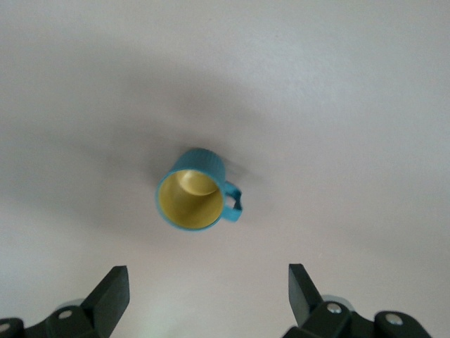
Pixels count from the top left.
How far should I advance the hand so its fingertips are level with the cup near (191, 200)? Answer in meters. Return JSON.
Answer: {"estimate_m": 0.237}
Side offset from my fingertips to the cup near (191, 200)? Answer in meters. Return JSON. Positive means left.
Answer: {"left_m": 0.038}
